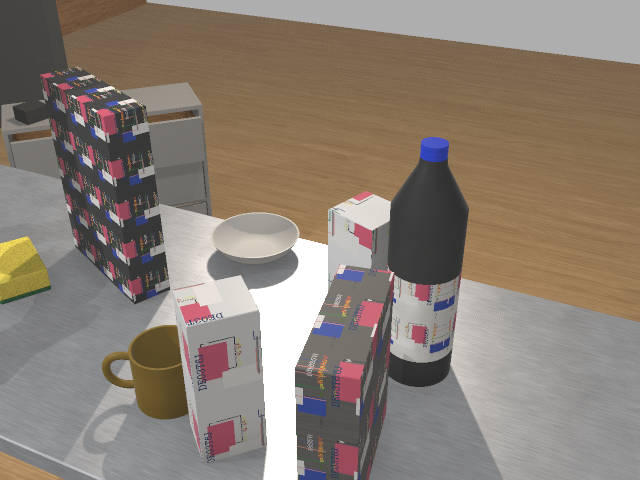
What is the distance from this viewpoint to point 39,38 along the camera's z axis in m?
3.49

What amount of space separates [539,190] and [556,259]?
0.58 meters

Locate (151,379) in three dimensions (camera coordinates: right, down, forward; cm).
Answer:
(-19.2, 15.9, 83.3)

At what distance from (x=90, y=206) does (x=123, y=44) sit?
4.49 metres

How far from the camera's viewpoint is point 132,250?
3.335 ft

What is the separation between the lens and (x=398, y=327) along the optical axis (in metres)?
0.88

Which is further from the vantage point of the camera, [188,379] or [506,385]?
[506,385]

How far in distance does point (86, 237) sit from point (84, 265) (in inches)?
1.89

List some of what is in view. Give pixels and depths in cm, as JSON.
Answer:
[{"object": "box", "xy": [108, 180], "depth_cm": 96.8}, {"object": "bottle", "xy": [426, 267], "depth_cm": 81.8}]

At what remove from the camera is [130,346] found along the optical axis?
860 millimetres

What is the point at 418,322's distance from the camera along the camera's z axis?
85.9 centimetres

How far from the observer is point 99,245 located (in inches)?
42.99

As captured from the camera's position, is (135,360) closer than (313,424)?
No

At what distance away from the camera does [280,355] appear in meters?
0.96

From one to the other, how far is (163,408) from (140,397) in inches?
1.23

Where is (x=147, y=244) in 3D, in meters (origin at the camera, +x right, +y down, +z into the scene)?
(-0.243, 0.006, 1.029)

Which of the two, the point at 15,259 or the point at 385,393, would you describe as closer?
the point at 385,393

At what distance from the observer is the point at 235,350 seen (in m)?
0.74
